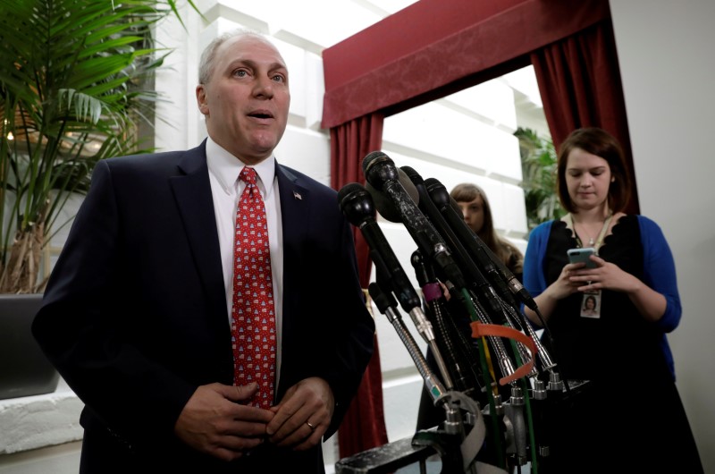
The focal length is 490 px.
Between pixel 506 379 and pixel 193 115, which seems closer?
pixel 506 379

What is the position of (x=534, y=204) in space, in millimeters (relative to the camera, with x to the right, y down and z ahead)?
(2217, -410, 6195)

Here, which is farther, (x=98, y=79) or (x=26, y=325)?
(x=98, y=79)

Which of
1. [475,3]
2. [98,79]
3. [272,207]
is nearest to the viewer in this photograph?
[272,207]

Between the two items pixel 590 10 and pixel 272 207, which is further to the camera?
pixel 590 10

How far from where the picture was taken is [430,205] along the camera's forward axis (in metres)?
0.73

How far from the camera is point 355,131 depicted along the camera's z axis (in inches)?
123

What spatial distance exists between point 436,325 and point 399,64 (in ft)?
8.21

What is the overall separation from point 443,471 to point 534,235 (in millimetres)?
1156

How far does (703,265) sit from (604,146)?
1.69 feet

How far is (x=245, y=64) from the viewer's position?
110 centimetres

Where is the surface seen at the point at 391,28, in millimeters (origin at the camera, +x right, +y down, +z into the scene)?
(206, -1251, 2957)

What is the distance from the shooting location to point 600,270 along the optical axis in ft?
4.06

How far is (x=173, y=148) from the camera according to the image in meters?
2.90

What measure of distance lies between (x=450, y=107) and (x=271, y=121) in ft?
10.8

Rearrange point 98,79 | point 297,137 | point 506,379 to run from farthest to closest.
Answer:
point 297,137 > point 98,79 > point 506,379

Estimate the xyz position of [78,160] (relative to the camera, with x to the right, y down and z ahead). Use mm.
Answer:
(-1353, -370, 2389)

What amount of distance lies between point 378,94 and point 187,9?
4.25 ft

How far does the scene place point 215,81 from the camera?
3.65ft

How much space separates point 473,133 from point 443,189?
3.79 metres

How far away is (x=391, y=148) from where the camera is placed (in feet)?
11.8

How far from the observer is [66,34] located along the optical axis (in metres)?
1.94

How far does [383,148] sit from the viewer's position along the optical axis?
3514mm
